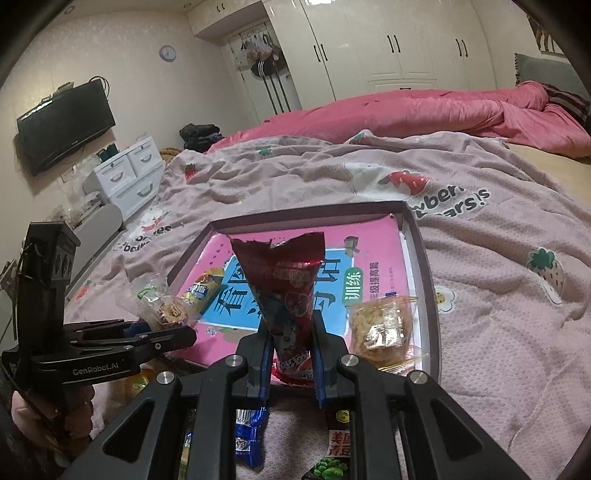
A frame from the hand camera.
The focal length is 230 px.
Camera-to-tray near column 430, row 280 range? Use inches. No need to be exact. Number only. 6
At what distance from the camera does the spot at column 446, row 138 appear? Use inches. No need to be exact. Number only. 14
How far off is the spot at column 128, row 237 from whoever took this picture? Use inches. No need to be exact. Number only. 19
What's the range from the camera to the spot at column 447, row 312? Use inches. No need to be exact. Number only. 6
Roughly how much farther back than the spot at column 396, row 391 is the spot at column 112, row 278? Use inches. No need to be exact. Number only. 12
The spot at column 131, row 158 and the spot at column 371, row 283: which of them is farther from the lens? spot at column 131, row 158
